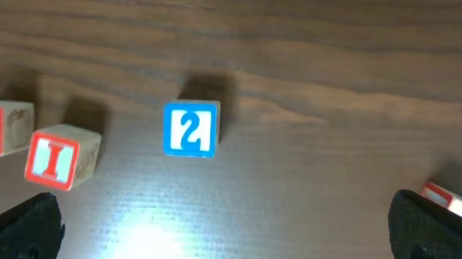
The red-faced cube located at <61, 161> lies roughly 14 cm from the fingertips.
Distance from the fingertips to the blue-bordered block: 10 cm.
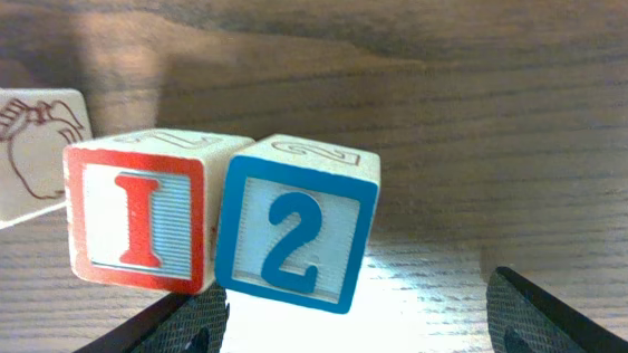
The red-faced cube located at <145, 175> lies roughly 6 cm from the fingertips.
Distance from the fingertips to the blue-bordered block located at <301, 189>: 4 cm.
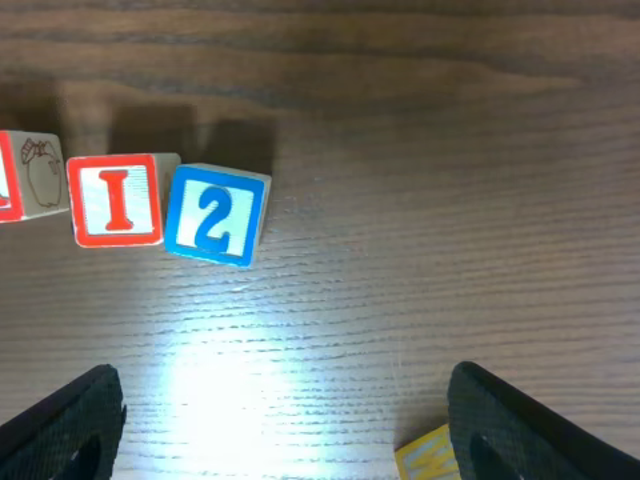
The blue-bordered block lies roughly 7 cm from the fingertips.
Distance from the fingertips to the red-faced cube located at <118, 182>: 9 cm.
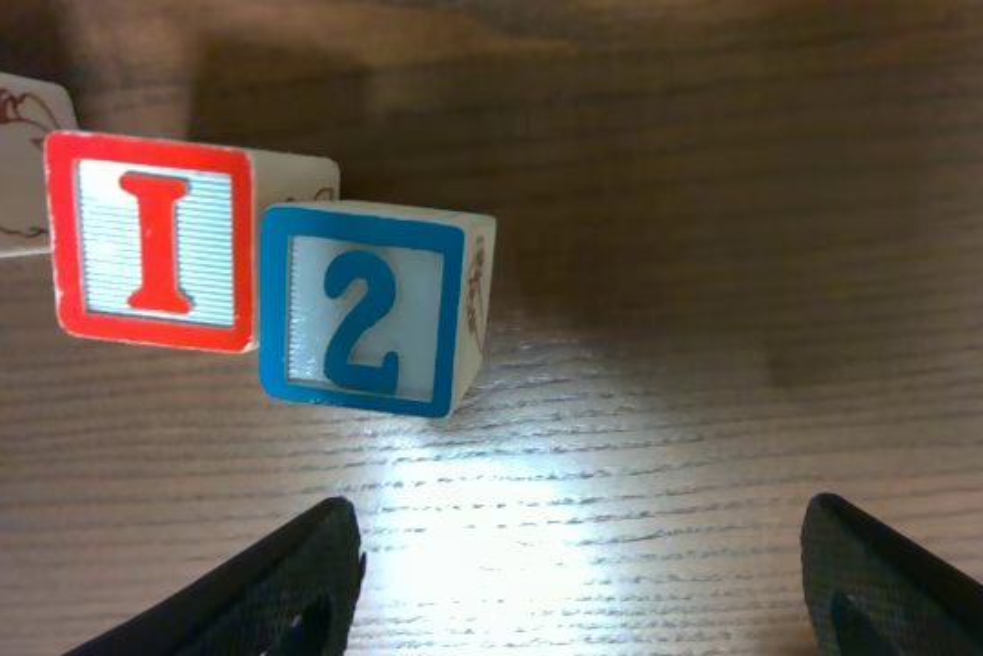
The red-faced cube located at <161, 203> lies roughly 8 cm from the fingertips.
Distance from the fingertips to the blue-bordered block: 5 cm.
